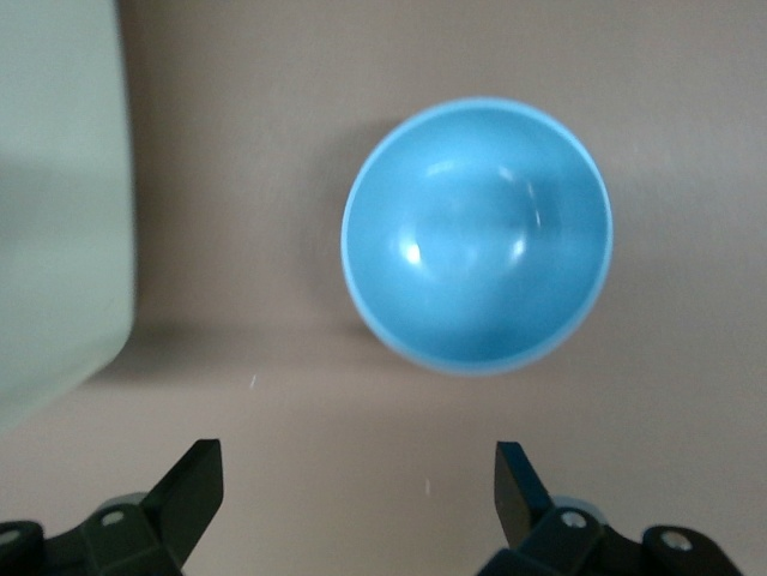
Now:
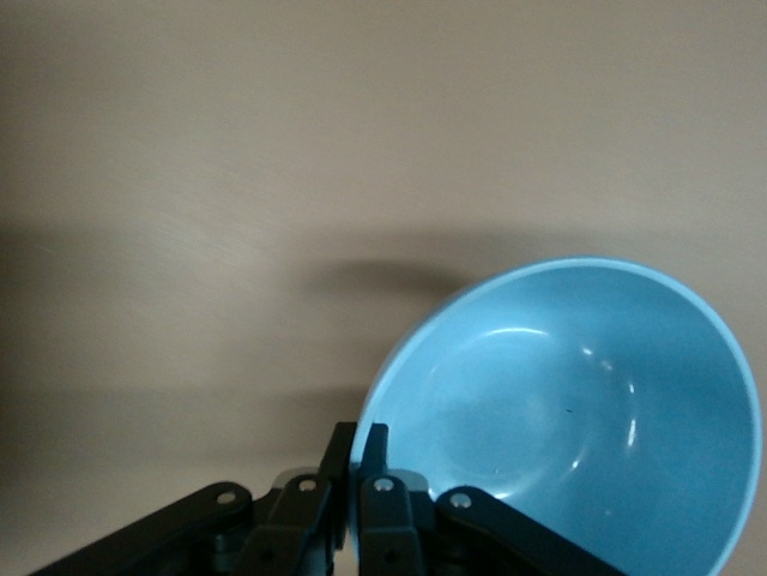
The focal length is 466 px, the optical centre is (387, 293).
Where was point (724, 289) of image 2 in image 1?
[713, 142]
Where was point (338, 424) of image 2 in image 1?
on the gripper
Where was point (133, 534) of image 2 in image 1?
on the gripper
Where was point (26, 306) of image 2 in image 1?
[188, 150]
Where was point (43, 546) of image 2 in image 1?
[207, 320]
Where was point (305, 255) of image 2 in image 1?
[384, 111]
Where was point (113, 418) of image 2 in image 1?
[249, 232]
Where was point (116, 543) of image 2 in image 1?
on the gripper
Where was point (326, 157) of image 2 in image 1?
[401, 34]
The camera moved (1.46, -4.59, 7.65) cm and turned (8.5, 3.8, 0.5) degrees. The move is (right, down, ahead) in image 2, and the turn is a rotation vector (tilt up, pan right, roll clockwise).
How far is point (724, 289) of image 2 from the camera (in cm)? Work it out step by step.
In image 1: (713, 142)
Lens distortion: small
With the camera's turn undone = (713, 142) rotated by (-8.5, -3.8, -0.5) degrees = (658, 218)
Disparity in y = 218 - 289 = -71 px
Pixels from centre = 218 - 293 = -75 px
Depth = (focal length * move down - pixels from centre * move ahead) / disparity = (466 * (-4.59) - (-75) * 7.65) / (-71) = (-2138.94 - (-573.75)) / (-71) = -1565.19 / (-71) = 22.0 cm
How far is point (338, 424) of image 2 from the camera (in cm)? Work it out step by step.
In image 1: it moves with the camera, so can't triangulate
Estimated depth ≈ 16.0 cm
